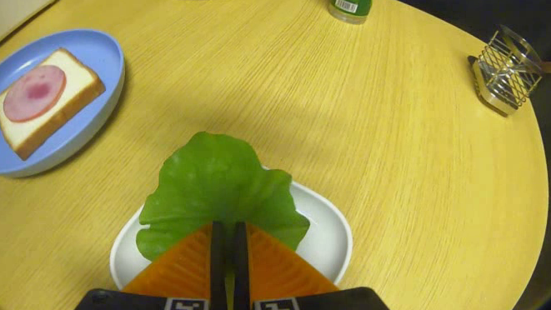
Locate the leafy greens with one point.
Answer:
(217, 185)

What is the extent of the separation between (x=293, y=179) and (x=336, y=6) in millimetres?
305

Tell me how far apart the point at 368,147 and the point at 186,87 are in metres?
0.189

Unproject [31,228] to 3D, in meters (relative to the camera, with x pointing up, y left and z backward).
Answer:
(-0.082, 0.196, -0.152)

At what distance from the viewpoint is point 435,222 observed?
0.208 meters

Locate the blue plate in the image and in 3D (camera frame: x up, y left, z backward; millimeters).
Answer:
[92, 47], at (137, 207, -238)

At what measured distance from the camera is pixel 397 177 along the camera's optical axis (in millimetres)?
231

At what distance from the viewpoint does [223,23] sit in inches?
12.68

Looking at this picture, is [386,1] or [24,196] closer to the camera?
[24,196]

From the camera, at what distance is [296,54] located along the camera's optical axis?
0.988ft

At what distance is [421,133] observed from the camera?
0.261m

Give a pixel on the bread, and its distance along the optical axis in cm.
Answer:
(74, 86), 19.6 cm

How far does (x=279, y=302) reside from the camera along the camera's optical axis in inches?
3.07

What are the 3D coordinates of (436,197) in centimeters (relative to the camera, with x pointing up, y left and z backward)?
(-5.0, -15.2, -22.2)

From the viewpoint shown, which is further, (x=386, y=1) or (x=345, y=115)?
(x=386, y=1)

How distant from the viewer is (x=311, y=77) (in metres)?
0.284

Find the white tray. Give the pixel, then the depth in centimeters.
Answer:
[331, 237], 18.0 centimeters

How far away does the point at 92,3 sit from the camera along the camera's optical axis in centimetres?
32.9

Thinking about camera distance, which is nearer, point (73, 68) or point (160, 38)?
point (73, 68)

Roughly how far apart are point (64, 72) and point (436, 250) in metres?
0.397

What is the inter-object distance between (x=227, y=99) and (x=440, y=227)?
24.5 centimetres
